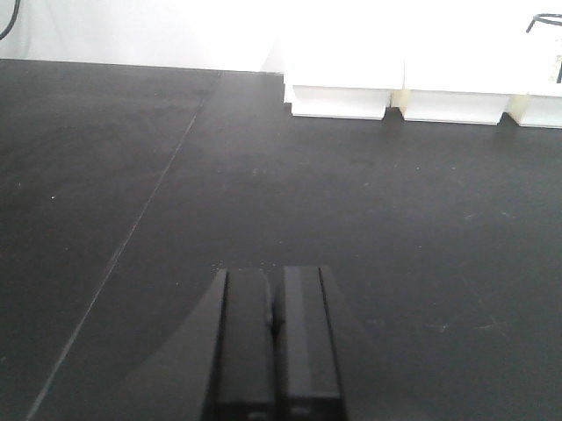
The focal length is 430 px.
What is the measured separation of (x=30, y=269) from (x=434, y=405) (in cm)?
29.5

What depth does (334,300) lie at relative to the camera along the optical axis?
9.6 cm

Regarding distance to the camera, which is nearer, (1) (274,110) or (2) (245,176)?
(2) (245,176)

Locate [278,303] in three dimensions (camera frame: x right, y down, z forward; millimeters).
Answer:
(1, 25, 98)

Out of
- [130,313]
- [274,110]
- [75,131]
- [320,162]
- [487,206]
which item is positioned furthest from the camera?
[274,110]

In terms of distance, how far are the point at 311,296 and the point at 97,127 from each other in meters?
0.523

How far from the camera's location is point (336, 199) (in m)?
0.432

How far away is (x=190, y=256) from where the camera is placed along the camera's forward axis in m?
0.352

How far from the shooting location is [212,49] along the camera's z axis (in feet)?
2.553

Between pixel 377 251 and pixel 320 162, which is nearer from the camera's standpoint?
pixel 377 251

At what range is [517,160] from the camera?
522 millimetres

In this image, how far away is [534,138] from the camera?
22.60 inches

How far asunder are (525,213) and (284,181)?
0.238m

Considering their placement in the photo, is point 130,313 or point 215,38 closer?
point 130,313

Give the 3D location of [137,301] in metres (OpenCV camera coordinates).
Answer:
(-0.096, 0.079, 0.310)

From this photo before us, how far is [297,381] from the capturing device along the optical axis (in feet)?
0.238

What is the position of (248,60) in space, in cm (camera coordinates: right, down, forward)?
(-4.4, -23.2, 78.5)

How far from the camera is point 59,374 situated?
25.9 cm

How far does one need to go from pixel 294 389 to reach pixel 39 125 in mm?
575

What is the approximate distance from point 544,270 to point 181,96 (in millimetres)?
515

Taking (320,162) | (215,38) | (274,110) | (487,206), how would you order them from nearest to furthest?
(487,206), (320,162), (274,110), (215,38)

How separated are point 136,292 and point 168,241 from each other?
6.0cm

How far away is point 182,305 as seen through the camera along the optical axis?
30.8 centimetres
